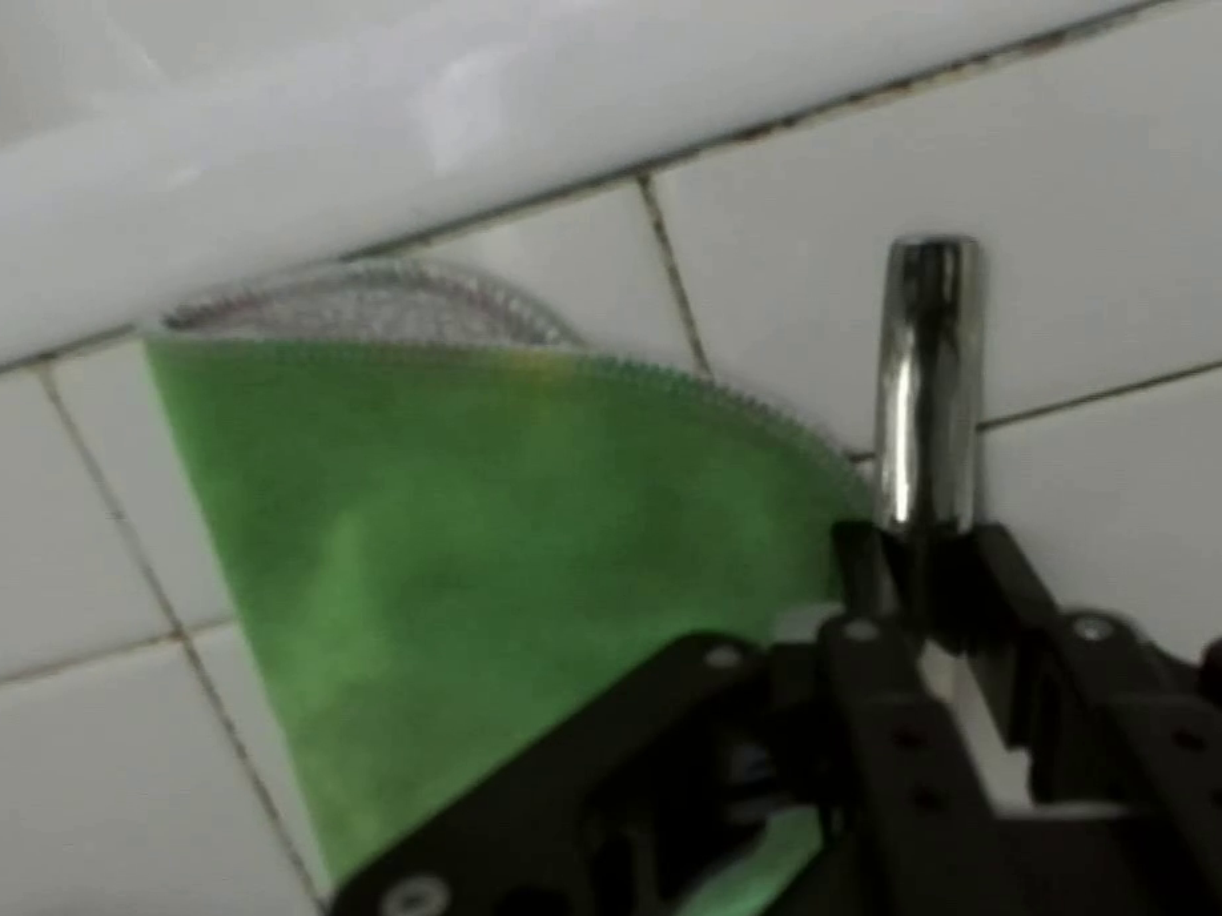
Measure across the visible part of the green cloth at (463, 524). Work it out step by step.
Physical size ≈ 9.7 cm
Edges: (235, 602), (786, 414)
Apparent size = √((786 - 235)² + (602 - 414)²) = 582 px
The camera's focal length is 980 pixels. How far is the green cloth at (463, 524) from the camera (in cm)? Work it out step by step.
Distance from the camera = focal length · physical size / apparent size = 980 · 9.7 / 582 = 16.3 cm
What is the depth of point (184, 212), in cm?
15.8
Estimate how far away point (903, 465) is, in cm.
16.1
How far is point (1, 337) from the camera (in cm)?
16.6
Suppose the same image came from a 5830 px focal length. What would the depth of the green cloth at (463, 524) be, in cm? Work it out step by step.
Distance from the camera = focal length · physical size / apparent size = 5830 · 9.7 / 582 = 97.2 cm
